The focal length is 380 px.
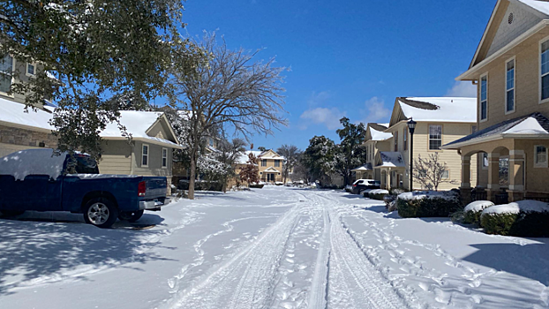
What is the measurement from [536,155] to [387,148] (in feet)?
80.1

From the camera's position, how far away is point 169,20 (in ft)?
24.1

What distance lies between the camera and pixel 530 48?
12.5 meters

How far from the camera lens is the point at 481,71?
15.9 m

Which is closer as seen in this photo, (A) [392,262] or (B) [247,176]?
(A) [392,262]

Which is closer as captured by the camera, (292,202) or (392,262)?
(392,262)

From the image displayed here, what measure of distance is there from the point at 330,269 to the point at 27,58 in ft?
25.6

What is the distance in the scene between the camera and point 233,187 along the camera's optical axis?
42.8 meters

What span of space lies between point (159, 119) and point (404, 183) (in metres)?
17.9

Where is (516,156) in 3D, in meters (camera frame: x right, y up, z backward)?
(7.13, -0.06, -11.27)

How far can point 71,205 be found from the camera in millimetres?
10031

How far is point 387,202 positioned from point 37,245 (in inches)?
607

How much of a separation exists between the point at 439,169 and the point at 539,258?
2077 centimetres

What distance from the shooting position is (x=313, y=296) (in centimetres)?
536

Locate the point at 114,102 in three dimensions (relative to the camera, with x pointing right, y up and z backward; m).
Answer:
(-3.73, 1.20, -8.90)

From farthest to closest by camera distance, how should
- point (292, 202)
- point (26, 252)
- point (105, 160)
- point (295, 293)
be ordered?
point (292, 202)
point (105, 160)
point (26, 252)
point (295, 293)

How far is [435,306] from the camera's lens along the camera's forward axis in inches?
193

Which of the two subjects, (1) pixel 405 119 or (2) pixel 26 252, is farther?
(1) pixel 405 119

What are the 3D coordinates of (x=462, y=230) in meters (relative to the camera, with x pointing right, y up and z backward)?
(5.01, -2.04, -10.23)

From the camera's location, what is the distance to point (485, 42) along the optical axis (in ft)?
52.2

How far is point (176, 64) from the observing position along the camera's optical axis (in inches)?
337

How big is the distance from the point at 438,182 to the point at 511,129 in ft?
51.2

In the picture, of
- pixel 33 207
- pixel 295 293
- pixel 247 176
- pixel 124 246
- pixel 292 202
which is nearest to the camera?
pixel 295 293
